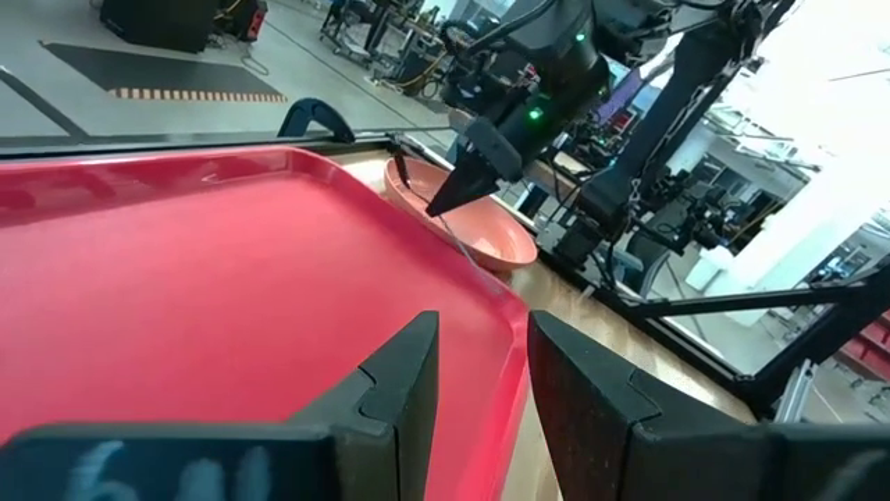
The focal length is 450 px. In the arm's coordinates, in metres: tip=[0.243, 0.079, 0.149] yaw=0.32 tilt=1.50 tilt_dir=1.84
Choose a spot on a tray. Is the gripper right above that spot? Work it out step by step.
Tray: at (214, 272)
Going straight down, the gripper lands: below the picture
Offset right in the picture ≈ -0.112 m
Offset up in the picture ≈ 0.190 m
Picture right, in the arm's axes = (cos(yaw), sin(yaw)) = (cos(0.32), sin(0.32)) = (0.949, 0.315)
Picture up, in the arm's axes = (-sin(yaw), cos(yaw)) = (-0.315, 0.949)
Move = offset right · picture right + offset up · picture up = -0.112 · (0.949, 0.315) + 0.190 · (-0.315, 0.949) = (-0.166, 0.145) m
Target = tip + move = (0.243, 0.079) + (-0.166, 0.145) = (0.077, 0.224) m
Length of the move = √((-0.166)² + 0.145²) = 0.220 m
Lined up (within 0.02 m)? 0.220 ≥ 0.02, so no
